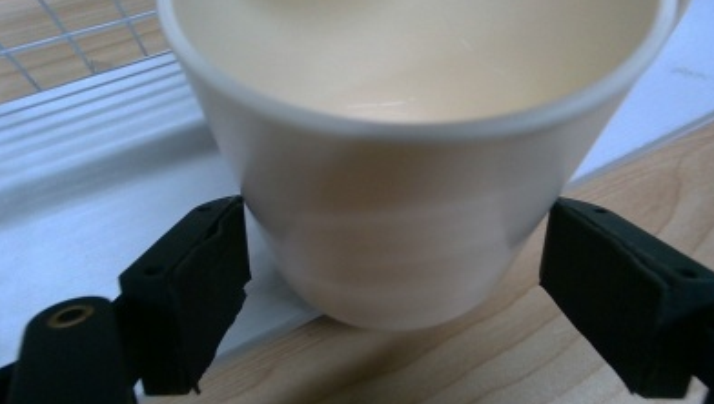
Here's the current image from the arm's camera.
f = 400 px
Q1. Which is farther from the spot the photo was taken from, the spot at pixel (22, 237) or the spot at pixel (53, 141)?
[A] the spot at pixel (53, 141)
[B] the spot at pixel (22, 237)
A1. [A]

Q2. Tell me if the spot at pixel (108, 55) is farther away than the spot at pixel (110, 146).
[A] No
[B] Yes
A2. [B]

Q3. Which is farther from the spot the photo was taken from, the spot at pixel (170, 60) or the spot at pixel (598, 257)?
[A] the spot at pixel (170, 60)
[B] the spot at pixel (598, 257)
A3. [A]

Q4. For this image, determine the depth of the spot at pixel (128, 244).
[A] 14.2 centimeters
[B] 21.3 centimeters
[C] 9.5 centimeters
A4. [A]

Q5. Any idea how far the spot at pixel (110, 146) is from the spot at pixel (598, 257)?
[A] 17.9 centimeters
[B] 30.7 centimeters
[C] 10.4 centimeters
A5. [A]

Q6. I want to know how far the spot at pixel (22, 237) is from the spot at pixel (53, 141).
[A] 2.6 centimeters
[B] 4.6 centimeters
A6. [B]

